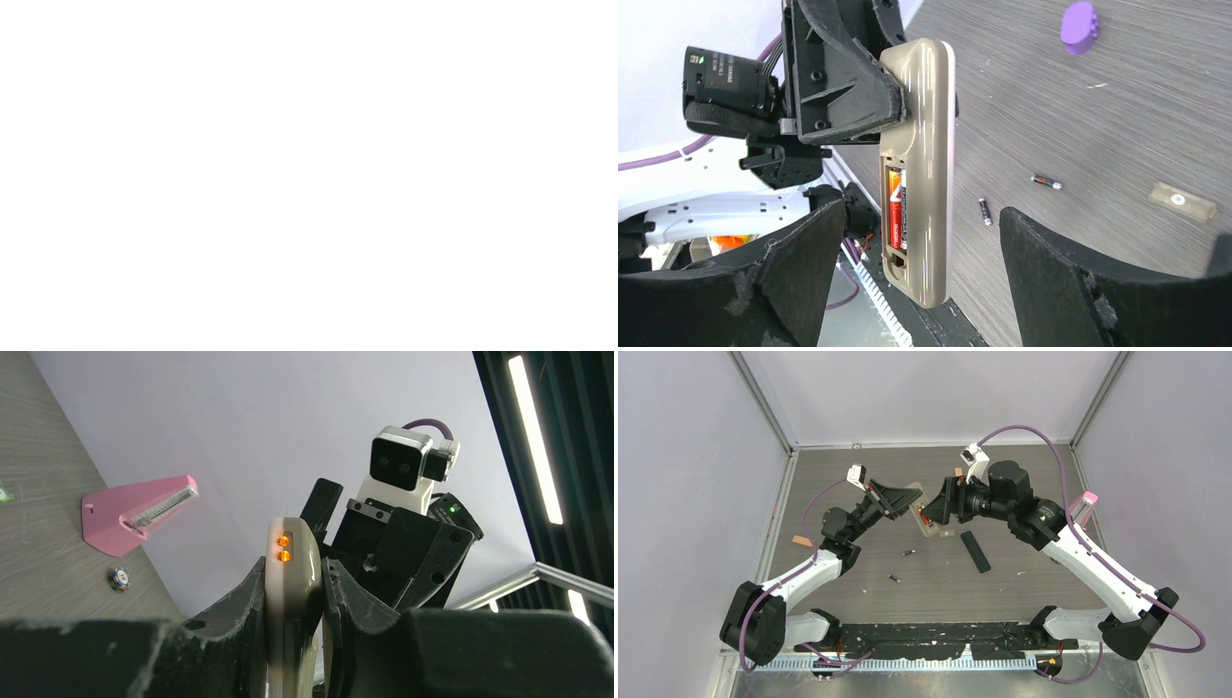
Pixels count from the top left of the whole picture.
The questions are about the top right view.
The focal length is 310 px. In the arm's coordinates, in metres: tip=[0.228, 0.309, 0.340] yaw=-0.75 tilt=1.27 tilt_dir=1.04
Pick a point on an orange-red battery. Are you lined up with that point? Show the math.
Orange-red battery: at (895, 211)
Spot straight below the gripper: (920, 210)
Gap right in the picture ≈ -0.020 m
Gap up in the picture ≈ 0.002 m
Picture right, in the arm's axes = (cos(yaw), sin(yaw)) = (cos(-0.75), sin(-0.75)) = (0.732, -0.682)
Picture up, in the arm's axes = (-sin(yaw), cos(yaw)) = (0.682, 0.732)
Move = gap right × picture right + gap up × picture up = -0.020 × (0.732, -0.682) + 0.002 × (0.682, 0.732) = (-0.013, 0.015) m
New position = tip + move = (0.228, 0.309) + (-0.013, 0.015) = (0.215, 0.324) m
Length of the move = √((-0.013)² + 0.015²) = 0.01985 m
Lined up (within 0.02 m)? 0.01985 < 0.02, so yes
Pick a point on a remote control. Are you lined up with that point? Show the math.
Remote control: at (925, 145)
Spot straight below the gripper: (920, 210)
Gap right in the picture ≈ 0.013 m
Gap up in the picture ≈ 0.024 m
Picture right, in the arm's axes = (cos(yaw), sin(yaw)) = (cos(-0.75), sin(-0.75)) = (0.732, -0.682)
Picture up, in the arm's axes = (-sin(yaw), cos(yaw)) = (0.682, 0.732)
Move = gap right × picture right + gap up × picture up = 0.013 × (0.732, -0.682) + 0.024 × (0.682, 0.732) = (0.026, 0.009) m
New position = tip + move = (0.228, 0.309) + (0.026, 0.009) = (0.254, 0.318) m
Length of the move = √(0.026² + 0.009²) = 0.028 m
Lined up (within 0.02 m)? 0.028 ≥ 0.02, so no
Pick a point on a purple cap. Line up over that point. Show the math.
Purple cap: at (1079, 18)
Spot straight below the gripper: (920, 210)
Gap right in the picture ≈ 0.061 m
Gap up in the picture ≈ 0.308 m
Picture right, in the arm's axes = (cos(yaw), sin(yaw)) = (cos(-0.75), sin(-0.75)) = (0.732, -0.682)
Picture up, in the arm's axes = (-sin(yaw), cos(yaw)) = (0.682, 0.732)
Move = gap right × picture right + gap up × picture up = 0.061 × (0.732, -0.682) + 0.308 × (0.682, 0.732) = (0.255, 0.184) m
New position = tip + move = (0.228, 0.309) + (0.255, 0.184) = (0.483, 0.493) m
Length of the move = √(0.255² + 0.184²) = 0.314 m
Lined up before the move (within 0.02 m)? 0.314 ≥ 0.02, so no
